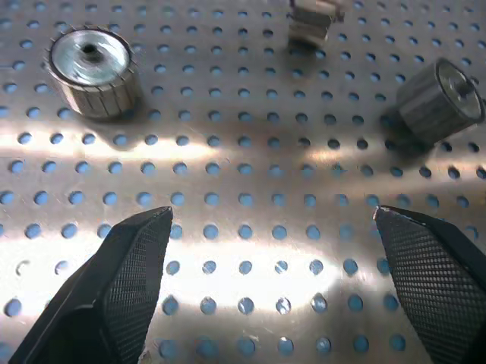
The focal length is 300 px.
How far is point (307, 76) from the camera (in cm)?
19.5
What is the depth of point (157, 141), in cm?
16.4
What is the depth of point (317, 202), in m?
0.16
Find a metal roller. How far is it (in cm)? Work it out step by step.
Pixel: (92, 66)
Opposite edges: (76, 28), (113, 115)
Span in the image = sqrt((113 - 76)**2 + (115 - 28)**2) = 95 px
Real span ~ 4.6 cm
Distance = focal length * real span / span in the image = 300 * 4.6 / 95 = 14.5 cm
